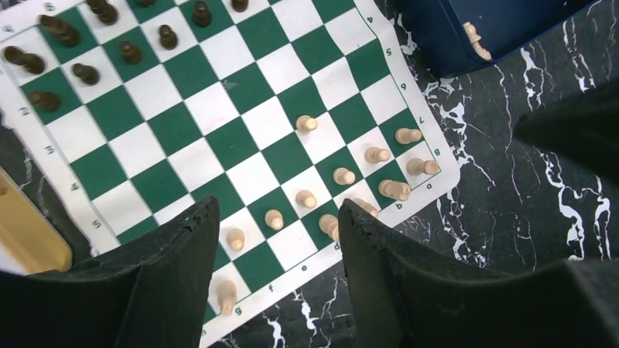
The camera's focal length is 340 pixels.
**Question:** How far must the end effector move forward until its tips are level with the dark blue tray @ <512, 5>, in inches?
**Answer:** Estimated 10.4 in.

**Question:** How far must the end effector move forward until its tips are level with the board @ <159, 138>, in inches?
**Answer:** Estimated 4.9 in.

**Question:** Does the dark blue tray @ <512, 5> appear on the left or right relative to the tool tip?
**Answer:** From what I can see, right.

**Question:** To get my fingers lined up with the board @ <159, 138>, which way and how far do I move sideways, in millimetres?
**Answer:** About 106 mm left, I think.

